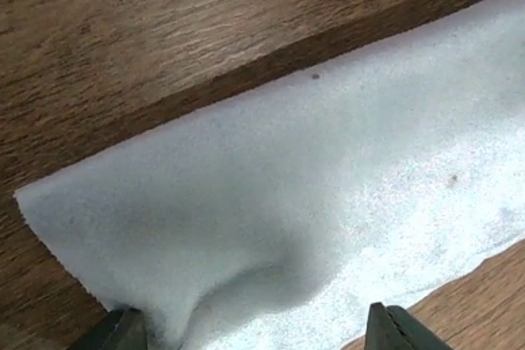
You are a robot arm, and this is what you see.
How far does the TCP still need to travel forward to reach the level of the cloth seen at (357, 181)? Roughly is fine. -> 20 mm
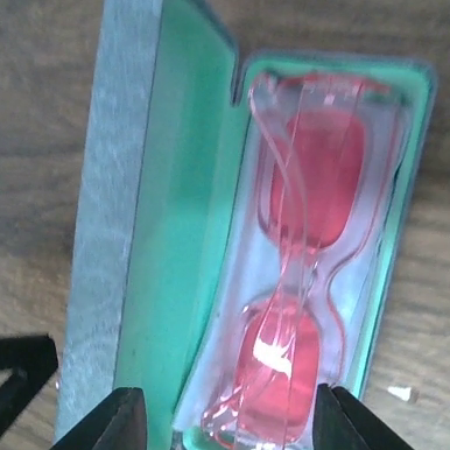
How far does the TCP still need to travel forward to reach the level of the case seen at (168, 161)? Roughly is fine. -> 55 mm
